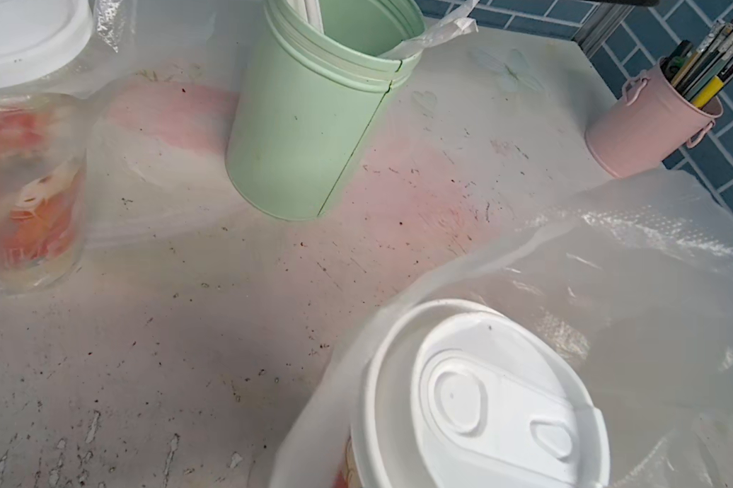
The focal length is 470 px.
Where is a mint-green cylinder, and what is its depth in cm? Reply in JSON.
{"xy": [319, 85], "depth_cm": 29.4}
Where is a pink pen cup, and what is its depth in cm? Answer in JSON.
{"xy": [649, 120], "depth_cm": 57.4}
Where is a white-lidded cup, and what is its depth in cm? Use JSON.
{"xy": [513, 406], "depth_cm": 12.0}
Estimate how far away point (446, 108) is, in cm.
55.4
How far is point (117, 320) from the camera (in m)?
0.300
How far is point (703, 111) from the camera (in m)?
0.561
